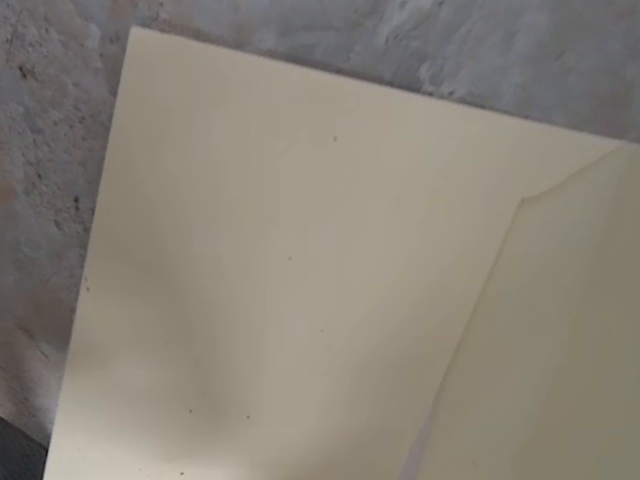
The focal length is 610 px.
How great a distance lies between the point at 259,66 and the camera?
151 millimetres

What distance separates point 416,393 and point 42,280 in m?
0.098

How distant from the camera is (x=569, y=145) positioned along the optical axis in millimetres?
146

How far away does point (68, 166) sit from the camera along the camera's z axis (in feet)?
0.502

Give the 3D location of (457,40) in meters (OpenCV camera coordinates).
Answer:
(0.028, -0.038, 0.149)

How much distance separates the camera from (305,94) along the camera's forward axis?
0.150 m

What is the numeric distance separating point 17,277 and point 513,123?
0.124 m

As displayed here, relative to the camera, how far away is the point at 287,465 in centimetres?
14.3

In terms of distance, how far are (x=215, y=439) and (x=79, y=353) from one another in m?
0.042

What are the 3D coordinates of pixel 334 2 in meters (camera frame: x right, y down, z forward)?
(0.001, -0.047, 0.152)

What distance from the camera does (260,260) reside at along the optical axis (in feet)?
0.483

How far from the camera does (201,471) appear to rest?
0.473ft

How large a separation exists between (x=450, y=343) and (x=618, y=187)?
45 mm

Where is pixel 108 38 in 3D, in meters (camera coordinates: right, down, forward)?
(-0.053, -0.045, 0.155)

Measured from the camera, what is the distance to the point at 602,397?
0.141 metres

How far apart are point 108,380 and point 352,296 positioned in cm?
6.5

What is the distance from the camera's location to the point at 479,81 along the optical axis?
0.149 metres

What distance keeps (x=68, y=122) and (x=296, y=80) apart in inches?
2.28
